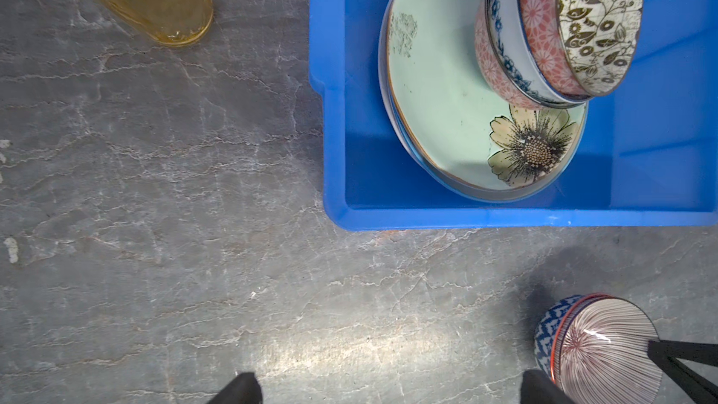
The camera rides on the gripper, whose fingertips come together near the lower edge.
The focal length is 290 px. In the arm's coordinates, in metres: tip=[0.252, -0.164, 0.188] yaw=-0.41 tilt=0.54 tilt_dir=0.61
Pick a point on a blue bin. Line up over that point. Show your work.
Blue bin: pixel (644, 174)
Going straight down, the gripper lands at: (322, 282)
Offset right in the image ≈ 0.343 m
Offset up in the image ≈ 0.100 m
Image right, in the arm's axes = (cos(yaw), sin(yaw)) = (cos(-0.41), sin(-0.41)) = (0.917, -0.399)
Image up, in the arm's axes = (-sin(yaw), cos(yaw)) = (0.399, 0.917)
Move = offset right × image right + offset up × image up = 0.343 × (0.917, -0.399) + 0.100 × (0.399, 0.917) = (0.354, -0.045) m
Target = tip + move = (0.252, -0.164) + (0.354, -0.045) = (0.606, -0.209) m
Distance to move = √(0.354² + (-0.045)²) = 0.357 m
Lined up to begin with (within 0.02 m)? 0.357 ≥ 0.02, so no
